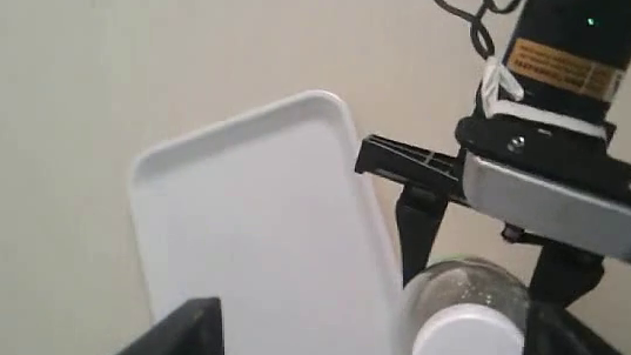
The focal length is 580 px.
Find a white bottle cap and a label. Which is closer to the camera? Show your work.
White bottle cap: pixel (467, 350), depth ~ 18.3 cm
Label: pixel (535, 61), depth ~ 26.0 cm
Compare the depths: 18.3 < 26.0
Closer: white bottle cap
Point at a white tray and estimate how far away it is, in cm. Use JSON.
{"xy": [255, 215], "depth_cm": 45.7}
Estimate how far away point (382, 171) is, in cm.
30.5
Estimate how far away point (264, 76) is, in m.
0.471
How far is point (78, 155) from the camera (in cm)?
50.1
